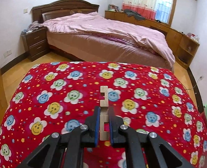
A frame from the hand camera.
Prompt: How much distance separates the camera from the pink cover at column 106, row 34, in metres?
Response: 0.877 m

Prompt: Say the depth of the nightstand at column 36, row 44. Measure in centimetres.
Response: 120.0 cm

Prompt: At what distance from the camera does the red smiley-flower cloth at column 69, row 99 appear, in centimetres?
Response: 19.3 cm

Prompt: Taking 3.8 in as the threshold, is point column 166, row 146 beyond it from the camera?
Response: No

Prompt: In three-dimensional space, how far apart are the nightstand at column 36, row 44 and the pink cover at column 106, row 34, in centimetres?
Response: 121.7 cm

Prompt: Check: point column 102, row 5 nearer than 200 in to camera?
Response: Yes

